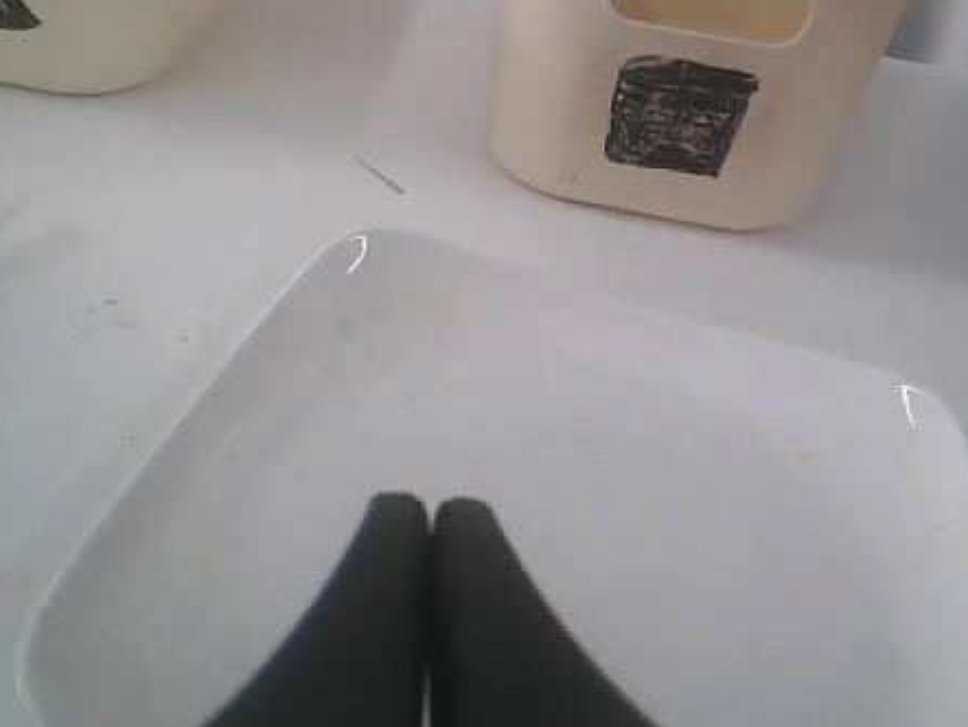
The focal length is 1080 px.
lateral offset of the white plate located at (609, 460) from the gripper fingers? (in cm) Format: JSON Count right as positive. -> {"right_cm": 6.4}
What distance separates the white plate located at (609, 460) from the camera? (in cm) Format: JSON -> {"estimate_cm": 36.9}
